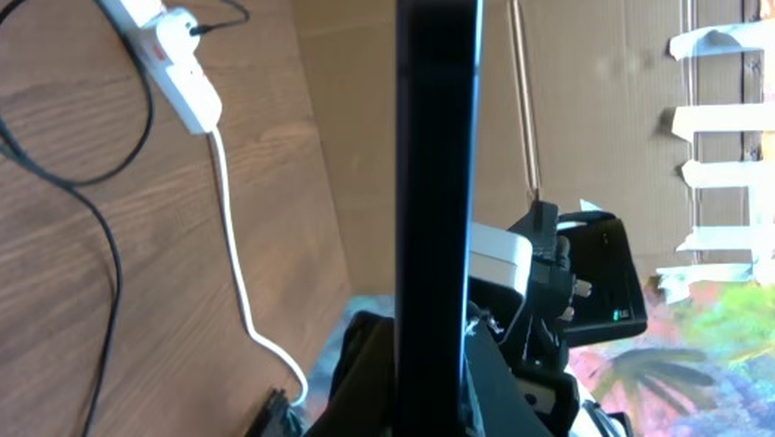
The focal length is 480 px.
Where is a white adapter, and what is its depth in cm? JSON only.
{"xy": [157, 28], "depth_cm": 50.7}
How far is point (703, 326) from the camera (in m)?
1.03
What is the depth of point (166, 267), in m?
0.55
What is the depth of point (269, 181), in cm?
80.5
